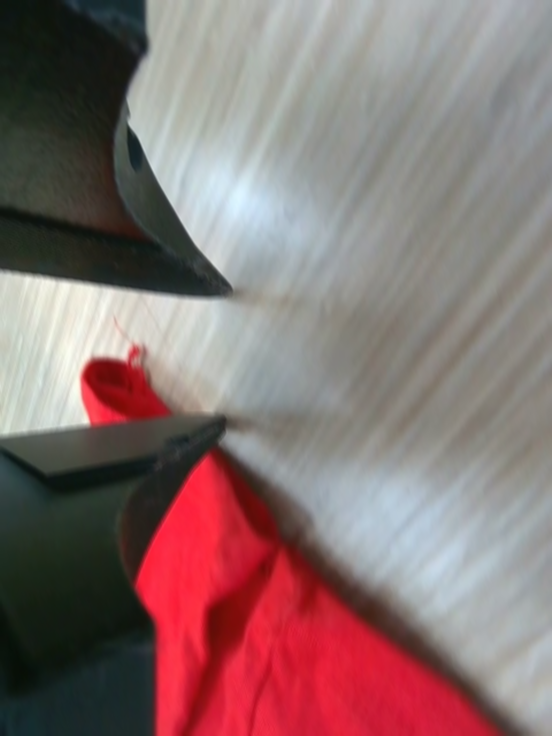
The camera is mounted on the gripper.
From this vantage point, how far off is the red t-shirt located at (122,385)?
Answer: 182 mm
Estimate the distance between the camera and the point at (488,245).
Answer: 92 mm
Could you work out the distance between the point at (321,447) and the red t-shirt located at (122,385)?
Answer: 96 mm
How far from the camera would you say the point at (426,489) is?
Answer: 101 mm
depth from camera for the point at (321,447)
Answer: 122 mm
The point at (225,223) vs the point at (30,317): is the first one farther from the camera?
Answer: No
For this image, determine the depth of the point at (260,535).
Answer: 128 mm
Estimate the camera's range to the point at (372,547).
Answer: 110 mm
